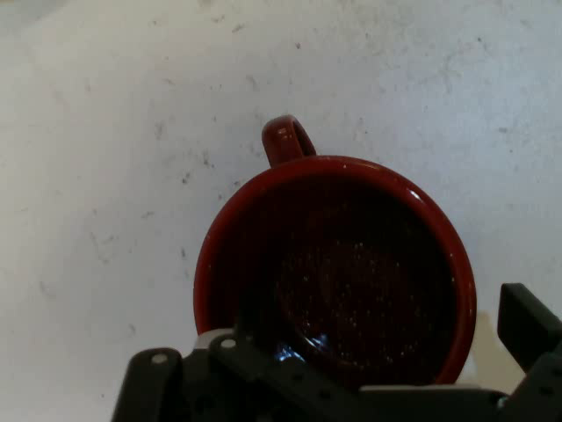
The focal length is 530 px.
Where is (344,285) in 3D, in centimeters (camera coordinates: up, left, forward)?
(-3.7, -3.2, 26.6)

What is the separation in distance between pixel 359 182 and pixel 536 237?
10.6 centimetres

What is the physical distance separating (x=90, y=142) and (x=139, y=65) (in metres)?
0.055

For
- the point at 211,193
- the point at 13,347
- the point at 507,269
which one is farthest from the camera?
the point at 13,347

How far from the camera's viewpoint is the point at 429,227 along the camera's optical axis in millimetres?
184

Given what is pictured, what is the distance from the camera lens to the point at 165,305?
30.0 centimetres

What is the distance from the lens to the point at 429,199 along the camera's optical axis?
0.607 feet

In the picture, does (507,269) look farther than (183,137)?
No

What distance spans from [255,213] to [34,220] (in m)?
0.182

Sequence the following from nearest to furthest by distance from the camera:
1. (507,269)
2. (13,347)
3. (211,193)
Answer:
(507,269), (211,193), (13,347)

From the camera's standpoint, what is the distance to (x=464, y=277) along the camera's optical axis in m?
0.177

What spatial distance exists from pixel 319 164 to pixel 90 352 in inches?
7.84

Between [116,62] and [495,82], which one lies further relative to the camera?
[116,62]

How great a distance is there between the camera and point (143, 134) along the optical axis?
308 mm

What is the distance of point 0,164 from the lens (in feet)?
1.102

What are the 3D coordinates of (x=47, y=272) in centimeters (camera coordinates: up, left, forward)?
(-3.7, 14.1, 32.3)

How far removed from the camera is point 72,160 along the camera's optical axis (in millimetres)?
321

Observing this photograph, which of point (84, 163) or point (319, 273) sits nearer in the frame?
point (319, 273)

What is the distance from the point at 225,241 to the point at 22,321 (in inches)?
7.52

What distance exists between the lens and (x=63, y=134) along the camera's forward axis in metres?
0.324

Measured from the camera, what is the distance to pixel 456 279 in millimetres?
178

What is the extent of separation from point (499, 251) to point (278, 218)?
0.106 metres

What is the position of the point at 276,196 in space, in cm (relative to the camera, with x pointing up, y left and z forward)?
(0.6, 0.2, 20.8)
